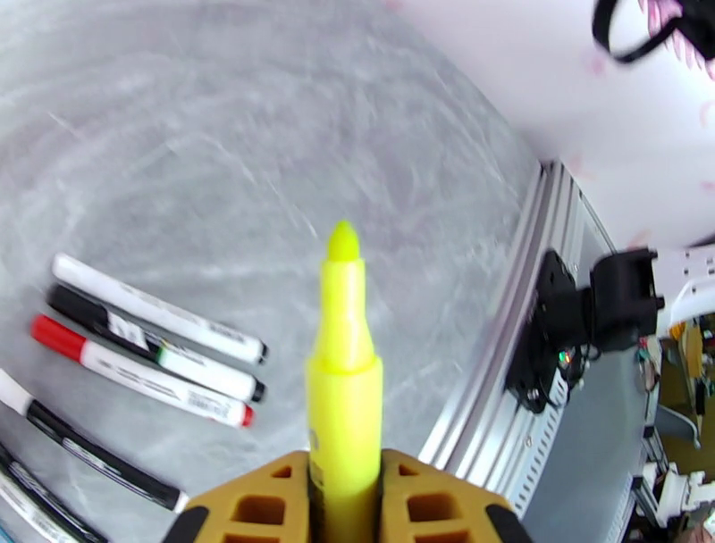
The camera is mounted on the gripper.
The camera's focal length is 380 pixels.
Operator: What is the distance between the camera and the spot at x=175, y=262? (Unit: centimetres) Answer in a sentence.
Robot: The distance between the lens and the spot at x=175, y=262 is 21.6 centimetres.
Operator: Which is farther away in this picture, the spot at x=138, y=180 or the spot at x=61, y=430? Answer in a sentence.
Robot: Between the spot at x=138, y=180 and the spot at x=61, y=430, the object deeper in the scene is the spot at x=138, y=180.
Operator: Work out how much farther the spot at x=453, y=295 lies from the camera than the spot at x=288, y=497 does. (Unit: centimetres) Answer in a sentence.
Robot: The spot at x=453, y=295 is more remote from the camera than the spot at x=288, y=497 by 25.5 centimetres.
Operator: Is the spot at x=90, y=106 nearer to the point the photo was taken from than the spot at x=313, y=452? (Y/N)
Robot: N
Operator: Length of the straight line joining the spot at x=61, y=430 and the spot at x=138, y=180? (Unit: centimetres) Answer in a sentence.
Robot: From the spot at x=61, y=430 to the spot at x=138, y=180 it is 16.6 centimetres.
